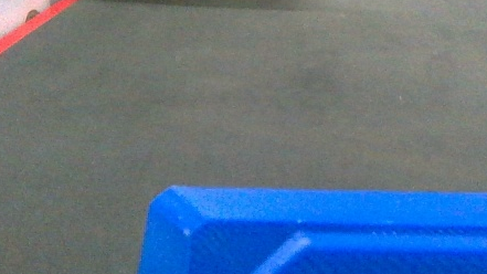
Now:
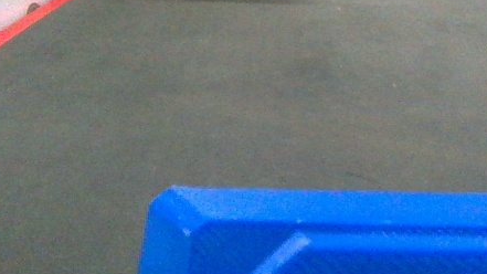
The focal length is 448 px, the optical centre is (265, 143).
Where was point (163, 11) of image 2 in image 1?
[165, 18]
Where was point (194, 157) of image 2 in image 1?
[196, 175]
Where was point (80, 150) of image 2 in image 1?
[78, 167]
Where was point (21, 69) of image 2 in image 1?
[19, 79]
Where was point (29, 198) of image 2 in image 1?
[25, 219]
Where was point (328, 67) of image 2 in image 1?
[332, 78]
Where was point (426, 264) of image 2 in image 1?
on the gripper
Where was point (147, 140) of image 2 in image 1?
[147, 157]
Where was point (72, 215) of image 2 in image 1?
[69, 239]
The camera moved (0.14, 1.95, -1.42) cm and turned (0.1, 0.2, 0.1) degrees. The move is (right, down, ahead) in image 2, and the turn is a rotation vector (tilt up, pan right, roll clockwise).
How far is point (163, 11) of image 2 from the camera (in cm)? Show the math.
In image 1: (165, 18)
Lens distortion: small
With the camera's turn undone = (165, 18) rotated by (-0.1, -0.2, -0.1) degrees = (163, 19)
Parallax in y = 19 - 11 = 8 px, too small to triangulate
Estimated depth ~ 96.0 cm
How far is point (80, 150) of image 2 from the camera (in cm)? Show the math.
In image 1: (78, 167)
Lens distortion: small
With the camera's turn undone = (78, 167) rotated by (-0.1, -0.2, -0.1) degrees = (76, 168)
Parallax in y = 168 - 150 = 18 px
Pixels from centre = 168 - 143 = 25 px
Depth = (focal length * move down - pixels from centre * move ahead) / parallax = (448 * 1.95 - 25 * (-1.42)) / 18 = (873.6 - (-35.5)) / 18 = 909.1 / 18 = 50.5 cm
